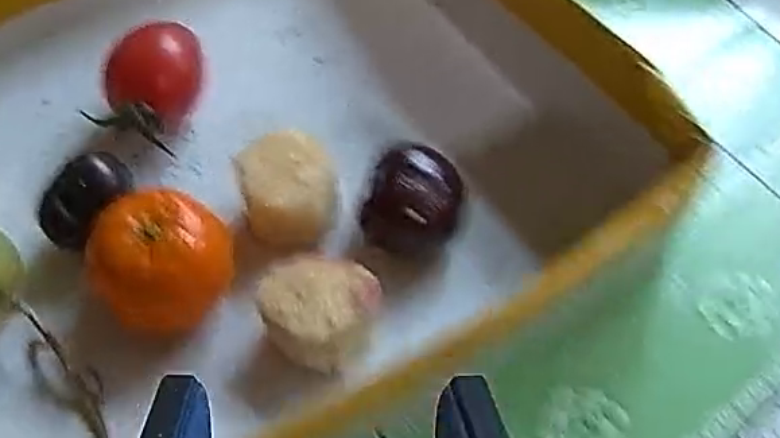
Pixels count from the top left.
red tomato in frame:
yes
